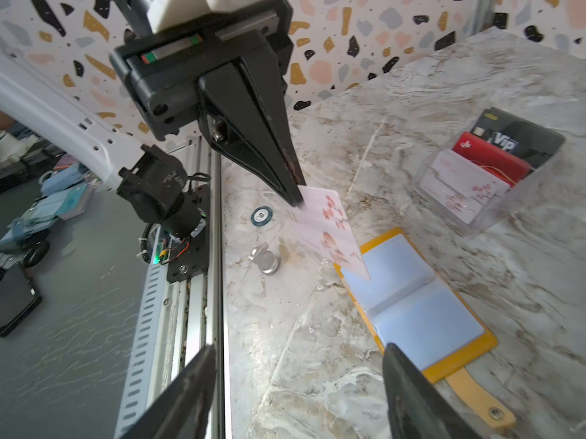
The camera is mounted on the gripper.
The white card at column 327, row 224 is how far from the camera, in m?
Somewhere near 0.143m.
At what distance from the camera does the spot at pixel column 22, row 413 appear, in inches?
The spot at pixel column 22, row 413 sits about 13.9in away.
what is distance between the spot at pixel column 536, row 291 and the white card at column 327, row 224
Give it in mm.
Around 269mm, point to point.
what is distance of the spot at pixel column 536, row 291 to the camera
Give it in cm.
It's roughly 25.4cm from the lens.
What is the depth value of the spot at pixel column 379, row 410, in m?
Close to 0.239m.
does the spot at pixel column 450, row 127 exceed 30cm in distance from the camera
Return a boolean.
true
